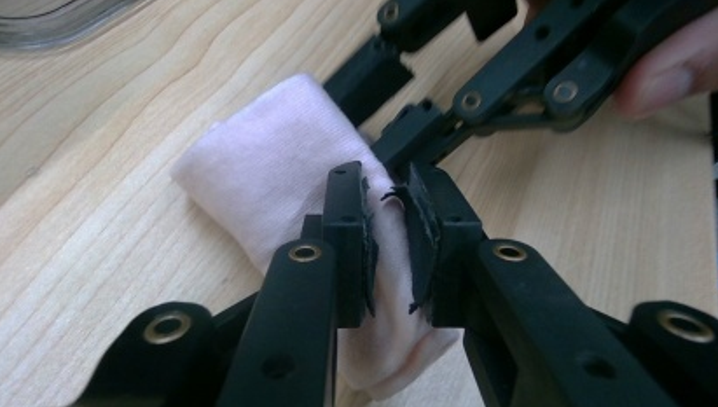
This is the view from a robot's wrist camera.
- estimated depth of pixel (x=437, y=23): 12.9 centimeters
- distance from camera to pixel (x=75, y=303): 10.6 centimeters
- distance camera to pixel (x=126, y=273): 11.2 centimeters
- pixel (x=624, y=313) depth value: 13.4 centimeters
